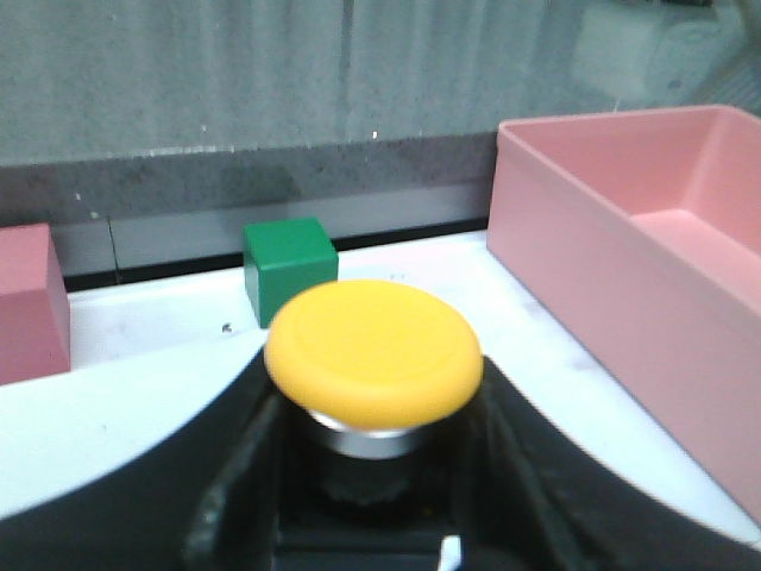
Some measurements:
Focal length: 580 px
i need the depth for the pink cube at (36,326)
29.1 cm.
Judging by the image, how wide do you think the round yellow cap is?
3.8 cm.
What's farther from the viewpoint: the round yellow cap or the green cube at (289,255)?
The green cube.
